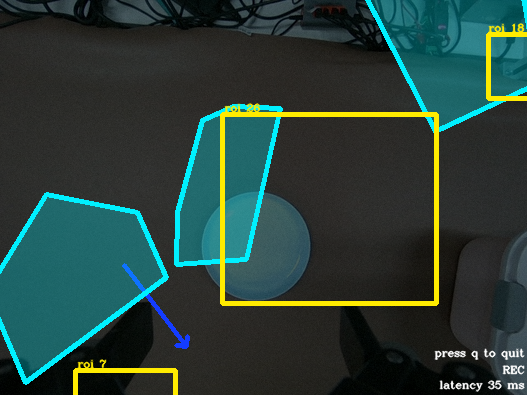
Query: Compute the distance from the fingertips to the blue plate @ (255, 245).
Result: 39.6 cm
